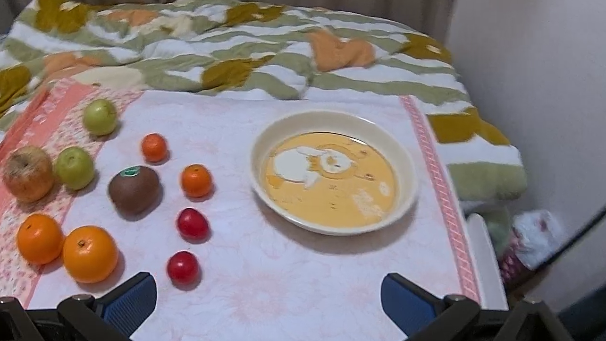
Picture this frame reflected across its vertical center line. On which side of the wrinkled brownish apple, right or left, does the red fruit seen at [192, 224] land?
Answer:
left
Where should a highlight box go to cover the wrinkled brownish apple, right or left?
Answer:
left
